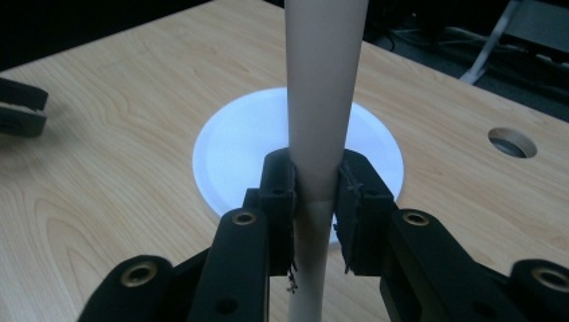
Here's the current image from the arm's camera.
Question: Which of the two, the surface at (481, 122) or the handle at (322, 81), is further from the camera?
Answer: The surface at (481, 122)

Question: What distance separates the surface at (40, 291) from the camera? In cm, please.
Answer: Roughly 21.0 centimetres

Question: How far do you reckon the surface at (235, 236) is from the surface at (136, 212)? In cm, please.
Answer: Roughly 22.8 centimetres

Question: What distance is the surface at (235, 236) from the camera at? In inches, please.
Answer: Roughly 2.5 inches

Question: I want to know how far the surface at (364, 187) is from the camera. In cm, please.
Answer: Roughly 7.8 centimetres

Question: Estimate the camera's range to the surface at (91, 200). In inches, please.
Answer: Roughly 10.3 inches

